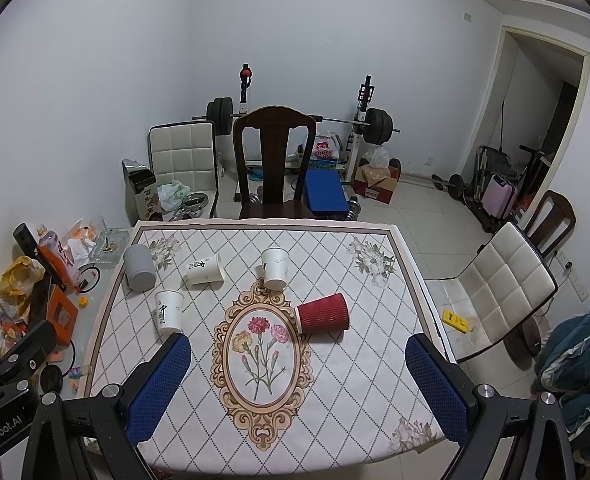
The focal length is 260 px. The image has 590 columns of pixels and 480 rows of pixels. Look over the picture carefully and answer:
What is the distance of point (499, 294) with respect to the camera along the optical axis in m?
0.850

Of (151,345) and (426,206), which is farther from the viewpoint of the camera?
(426,206)

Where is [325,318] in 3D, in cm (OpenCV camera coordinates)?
(6.5, 16.4, 52.0)

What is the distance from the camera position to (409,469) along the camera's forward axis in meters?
0.749

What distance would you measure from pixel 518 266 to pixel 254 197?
1619mm

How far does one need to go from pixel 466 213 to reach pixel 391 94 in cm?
153.5

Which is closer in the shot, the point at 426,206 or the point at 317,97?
the point at 317,97

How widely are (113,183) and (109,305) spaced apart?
0.699 meters

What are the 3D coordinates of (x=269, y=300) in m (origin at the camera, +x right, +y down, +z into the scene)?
(-0.064, 0.147, 0.617)

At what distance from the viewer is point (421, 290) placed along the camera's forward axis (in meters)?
0.673

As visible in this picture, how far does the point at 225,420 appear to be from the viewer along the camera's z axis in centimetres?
39.6

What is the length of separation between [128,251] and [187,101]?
1.818 m

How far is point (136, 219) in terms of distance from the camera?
123.8cm

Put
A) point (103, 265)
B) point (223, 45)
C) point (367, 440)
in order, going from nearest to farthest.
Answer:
point (367, 440) < point (103, 265) < point (223, 45)

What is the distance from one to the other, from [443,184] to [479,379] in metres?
2.378

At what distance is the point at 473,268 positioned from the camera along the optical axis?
3.315 feet

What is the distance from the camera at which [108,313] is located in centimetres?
52.6

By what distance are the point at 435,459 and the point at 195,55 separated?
10.479 ft

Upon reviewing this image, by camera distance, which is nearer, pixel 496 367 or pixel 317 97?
pixel 496 367

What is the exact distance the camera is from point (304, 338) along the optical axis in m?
0.549

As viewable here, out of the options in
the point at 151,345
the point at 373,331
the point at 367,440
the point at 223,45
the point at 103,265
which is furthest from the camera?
the point at 223,45

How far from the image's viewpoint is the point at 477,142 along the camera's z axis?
235.2 cm

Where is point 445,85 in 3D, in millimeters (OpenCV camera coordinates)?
(1531, -1638, 1967)
